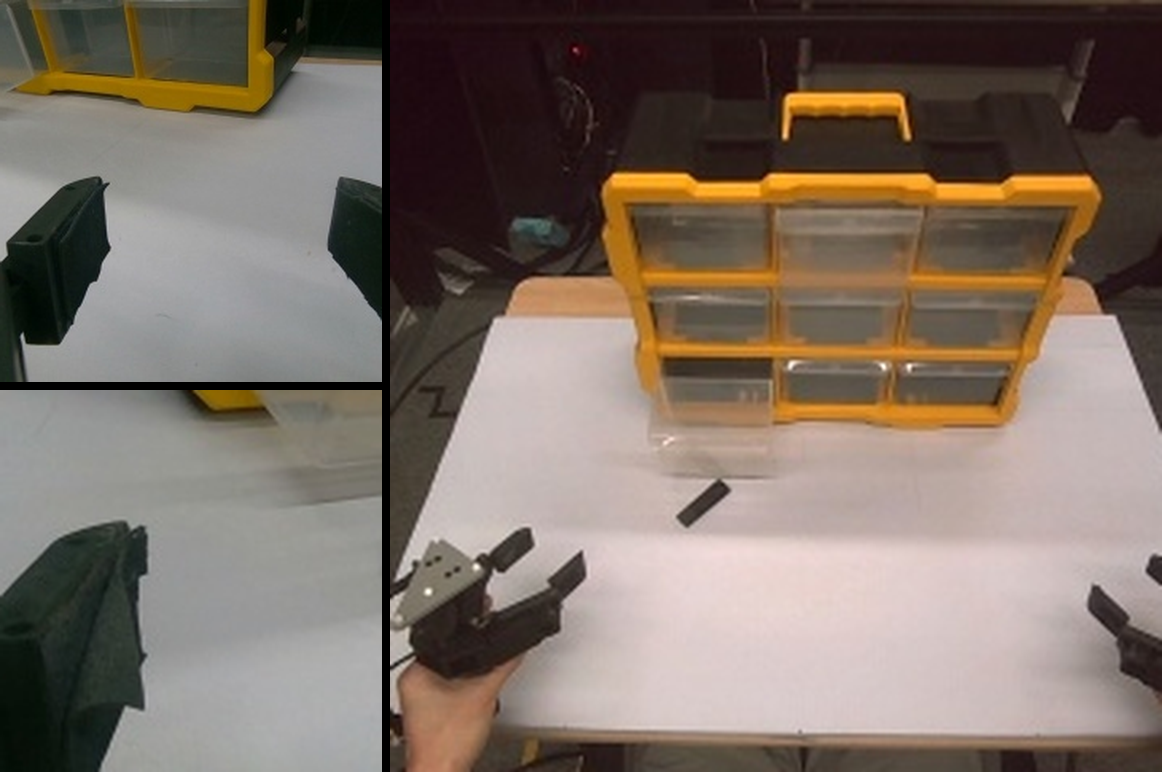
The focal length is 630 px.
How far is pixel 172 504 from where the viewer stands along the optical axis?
0.838 feet

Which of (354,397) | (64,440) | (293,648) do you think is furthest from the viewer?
(64,440)

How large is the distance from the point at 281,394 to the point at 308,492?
0.141 feet

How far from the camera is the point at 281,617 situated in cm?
21.0

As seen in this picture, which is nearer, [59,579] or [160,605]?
[59,579]

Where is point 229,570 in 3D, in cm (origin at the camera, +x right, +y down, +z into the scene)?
(1.5, -0.4, 22.7)

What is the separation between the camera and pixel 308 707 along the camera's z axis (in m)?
0.18

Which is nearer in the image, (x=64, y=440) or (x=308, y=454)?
(x=308, y=454)

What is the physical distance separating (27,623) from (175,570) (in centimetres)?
14.4

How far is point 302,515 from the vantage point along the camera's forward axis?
0.26m

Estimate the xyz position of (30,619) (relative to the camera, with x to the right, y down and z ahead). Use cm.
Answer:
(-1.9, 0.5, 8.2)

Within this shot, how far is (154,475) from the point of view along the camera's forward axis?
27.0cm

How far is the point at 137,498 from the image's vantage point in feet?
0.84

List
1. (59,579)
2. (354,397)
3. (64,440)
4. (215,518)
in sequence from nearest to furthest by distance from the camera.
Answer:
(59,579) → (354,397) → (215,518) → (64,440)

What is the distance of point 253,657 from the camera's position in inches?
7.70

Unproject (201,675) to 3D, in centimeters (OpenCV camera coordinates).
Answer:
(0.4, 2.8, 18.9)

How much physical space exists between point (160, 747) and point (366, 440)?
0.14 m

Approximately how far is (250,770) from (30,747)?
96mm

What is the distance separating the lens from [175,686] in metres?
0.19

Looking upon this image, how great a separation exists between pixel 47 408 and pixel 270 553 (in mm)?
137

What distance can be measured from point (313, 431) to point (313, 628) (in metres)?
0.08

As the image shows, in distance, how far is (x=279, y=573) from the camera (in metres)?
0.23

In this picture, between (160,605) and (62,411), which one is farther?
(62,411)
